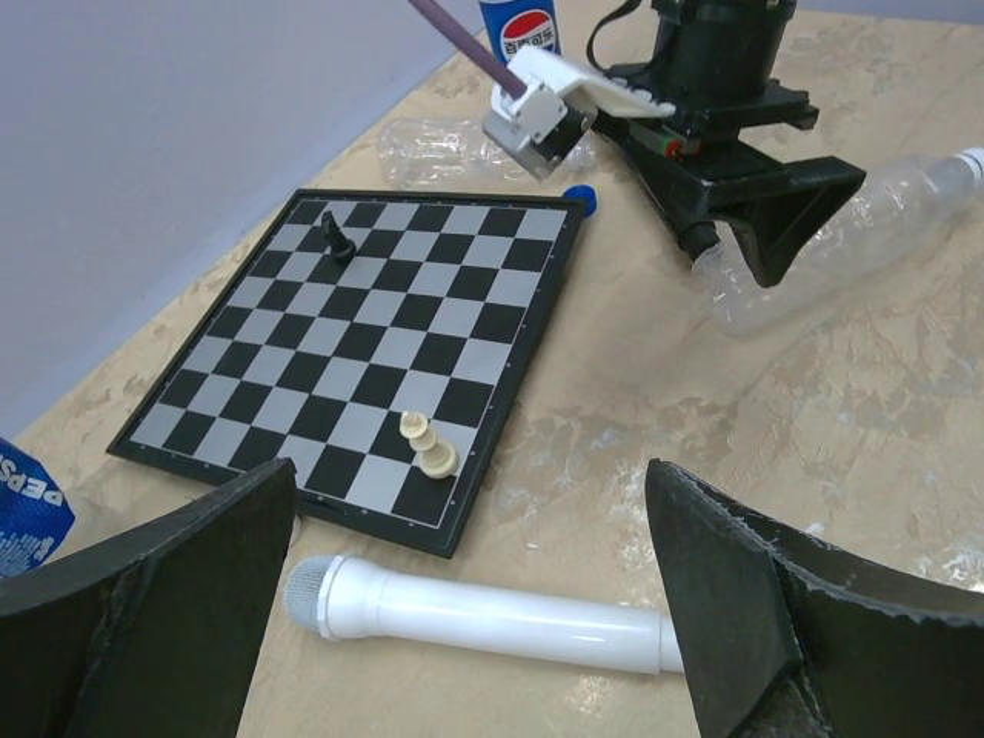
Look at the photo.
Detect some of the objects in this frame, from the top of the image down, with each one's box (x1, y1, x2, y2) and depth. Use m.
- clear plastic bottle: [377, 117, 597, 189]; 0.597 m
- blue bottle cap: [564, 184, 597, 217]; 0.519 m
- black and white chessboard: [108, 191, 584, 558]; 0.495 m
- black chess piece: [321, 211, 355, 266]; 0.528 m
- white chess piece: [400, 412, 458, 480]; 0.377 m
- blue packaged object: [0, 438, 75, 578]; 0.364 m
- white microphone: [283, 557, 683, 675]; 0.331 m

